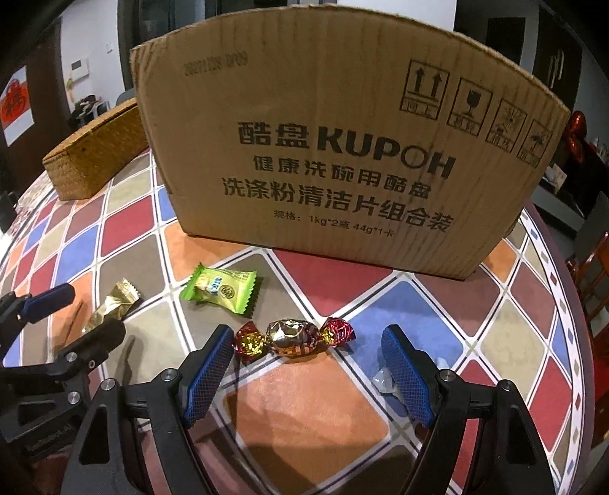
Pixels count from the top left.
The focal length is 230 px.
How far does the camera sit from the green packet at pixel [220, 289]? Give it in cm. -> Roughly 13.0 centimetres from the viewpoint.
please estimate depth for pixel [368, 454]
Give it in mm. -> Around 87 millimetres.
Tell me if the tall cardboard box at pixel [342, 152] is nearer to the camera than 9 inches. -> yes
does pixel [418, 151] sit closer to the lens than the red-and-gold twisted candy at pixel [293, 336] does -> yes
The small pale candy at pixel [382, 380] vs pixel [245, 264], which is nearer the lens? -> It's the small pale candy at pixel [382, 380].
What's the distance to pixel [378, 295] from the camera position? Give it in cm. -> Maybe 14.8 centimetres.
